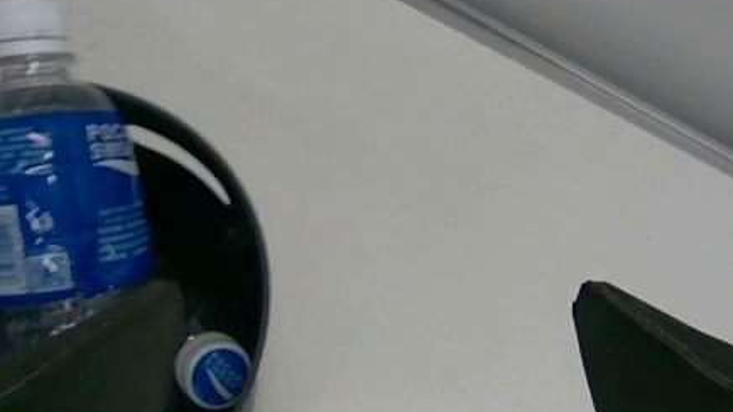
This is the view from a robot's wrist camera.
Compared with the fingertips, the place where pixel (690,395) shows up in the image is lower.
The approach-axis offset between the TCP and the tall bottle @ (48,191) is 79 mm.
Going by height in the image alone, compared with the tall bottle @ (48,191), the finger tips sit lower.
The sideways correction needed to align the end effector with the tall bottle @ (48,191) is 120 mm left.
